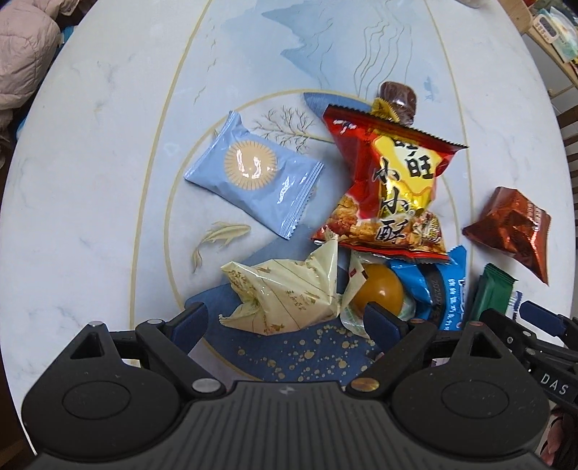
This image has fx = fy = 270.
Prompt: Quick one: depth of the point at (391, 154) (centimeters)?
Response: Maybe 14.4 cm.

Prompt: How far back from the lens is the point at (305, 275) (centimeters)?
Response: Its depth is about 14.6 cm.

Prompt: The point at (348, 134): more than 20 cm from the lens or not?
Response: nope

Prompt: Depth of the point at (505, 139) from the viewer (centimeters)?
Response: That's 23.7 cm.

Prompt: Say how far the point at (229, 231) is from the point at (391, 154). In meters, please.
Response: I'd say 0.120 m.

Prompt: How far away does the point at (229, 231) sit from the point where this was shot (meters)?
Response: Looks like 0.191 m.

